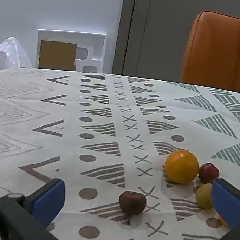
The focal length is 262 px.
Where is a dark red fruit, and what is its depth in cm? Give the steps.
Position in the image: (132, 202)
Edges: (119, 203), (146, 203)
Span in the image = 146 - 119 = 27 px
True span ~ 2.6 cm
Depth = focal length * true span / span in the image = 262 * 2.6 / 27 = 25.2 cm
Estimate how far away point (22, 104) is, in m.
0.38
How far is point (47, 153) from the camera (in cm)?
29.1
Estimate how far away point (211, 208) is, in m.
0.26
